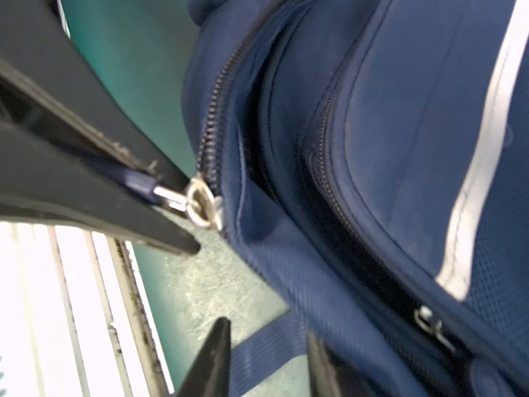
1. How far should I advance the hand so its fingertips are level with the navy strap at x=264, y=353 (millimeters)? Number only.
67
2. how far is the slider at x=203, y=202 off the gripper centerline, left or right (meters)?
0.02 left
